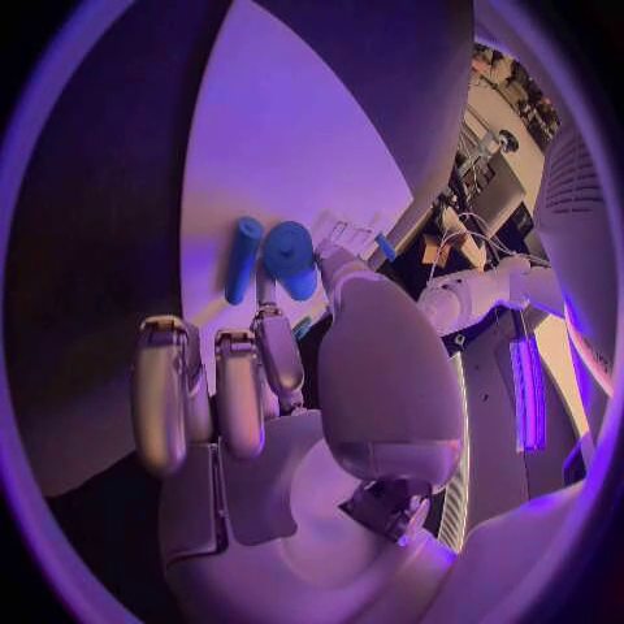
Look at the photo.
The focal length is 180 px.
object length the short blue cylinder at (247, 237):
4.8 cm.
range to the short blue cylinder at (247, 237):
8.1 cm.
